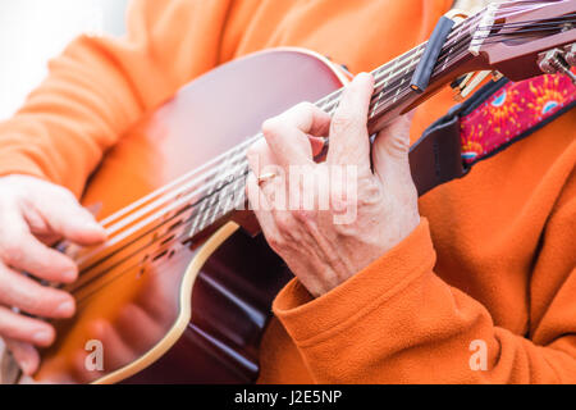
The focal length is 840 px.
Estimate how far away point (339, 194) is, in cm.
48.8
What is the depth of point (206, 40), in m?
0.784
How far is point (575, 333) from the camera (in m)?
0.528
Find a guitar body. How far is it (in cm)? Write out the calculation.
Location: (188, 277)
Endpoints: (127, 382), (265, 51)
Size in pixels = √((265 - 127)² + (382 - 51)²) = 359 px
Physical size ≈ 26.0 cm
Depth = focal length · physical size / size in pixels = 840 · 26.0 / 359 = 60.8 cm
